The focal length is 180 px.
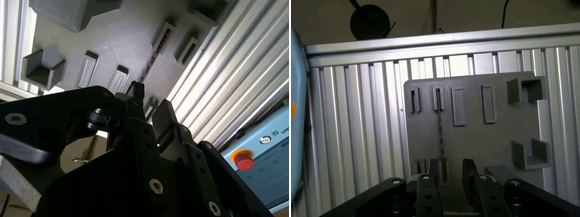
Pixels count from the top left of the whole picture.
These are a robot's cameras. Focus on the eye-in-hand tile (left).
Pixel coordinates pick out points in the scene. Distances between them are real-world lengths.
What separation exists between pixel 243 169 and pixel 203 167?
10.75 inches

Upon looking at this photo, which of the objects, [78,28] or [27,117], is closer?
[27,117]

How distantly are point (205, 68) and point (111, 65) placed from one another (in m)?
0.139

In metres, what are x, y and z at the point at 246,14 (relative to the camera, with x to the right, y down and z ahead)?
(0.131, -0.119, 0.225)

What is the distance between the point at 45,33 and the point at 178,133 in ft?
0.762

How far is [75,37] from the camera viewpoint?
239 millimetres

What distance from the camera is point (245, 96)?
0.287 m

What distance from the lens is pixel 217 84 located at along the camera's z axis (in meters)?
0.278

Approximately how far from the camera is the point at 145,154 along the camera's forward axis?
0.246 feet

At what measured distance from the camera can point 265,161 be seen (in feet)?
1.068

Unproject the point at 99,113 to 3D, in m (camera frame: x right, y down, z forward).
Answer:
(-0.024, 0.003, 0.097)

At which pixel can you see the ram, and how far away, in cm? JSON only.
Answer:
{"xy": [153, 51], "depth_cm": 24.7}

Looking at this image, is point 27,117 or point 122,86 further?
point 122,86

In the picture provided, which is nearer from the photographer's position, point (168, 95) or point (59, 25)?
point (59, 25)

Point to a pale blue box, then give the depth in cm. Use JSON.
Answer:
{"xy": [271, 149], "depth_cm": 30.9}

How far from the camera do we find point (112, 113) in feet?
0.335

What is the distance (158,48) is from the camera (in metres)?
0.228

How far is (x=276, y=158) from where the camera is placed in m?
0.321
